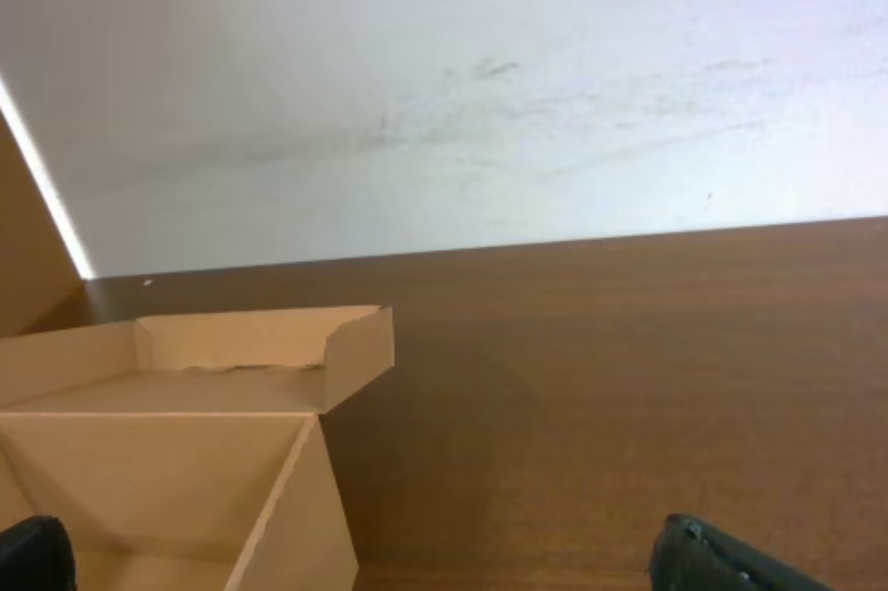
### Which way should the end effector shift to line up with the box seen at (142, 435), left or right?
left

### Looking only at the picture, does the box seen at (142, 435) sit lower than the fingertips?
no

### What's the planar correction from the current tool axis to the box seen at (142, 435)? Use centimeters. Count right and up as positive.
(-11.1, -10.3)

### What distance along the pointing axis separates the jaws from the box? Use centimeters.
17.2

